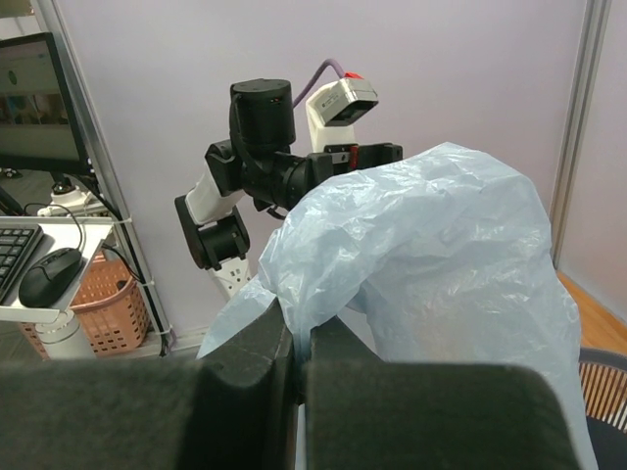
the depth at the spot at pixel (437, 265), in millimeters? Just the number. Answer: 110
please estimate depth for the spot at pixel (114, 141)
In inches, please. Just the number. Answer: 31.6
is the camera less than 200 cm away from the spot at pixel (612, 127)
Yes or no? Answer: Yes
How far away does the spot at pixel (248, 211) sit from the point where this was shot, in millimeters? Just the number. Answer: 919
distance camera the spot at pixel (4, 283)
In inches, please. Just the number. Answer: 24.8
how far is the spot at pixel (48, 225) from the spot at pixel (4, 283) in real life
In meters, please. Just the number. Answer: 0.133
